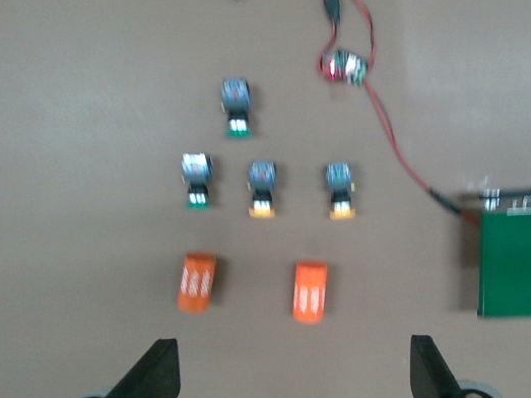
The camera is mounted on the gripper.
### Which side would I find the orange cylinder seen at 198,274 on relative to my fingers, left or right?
Left

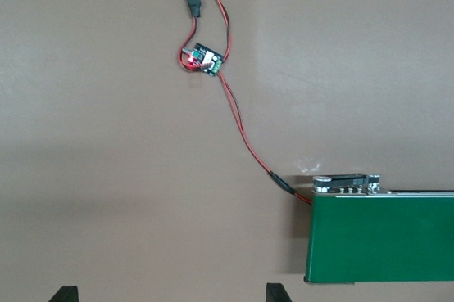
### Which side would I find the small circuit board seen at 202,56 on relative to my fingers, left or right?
Right

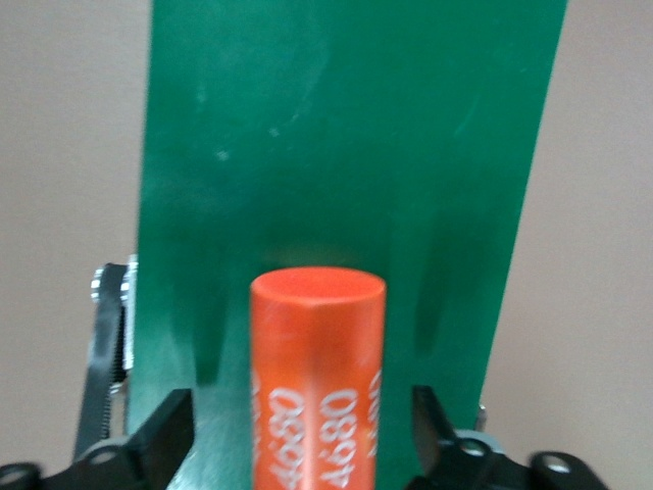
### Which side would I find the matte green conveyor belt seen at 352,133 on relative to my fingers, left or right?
Right

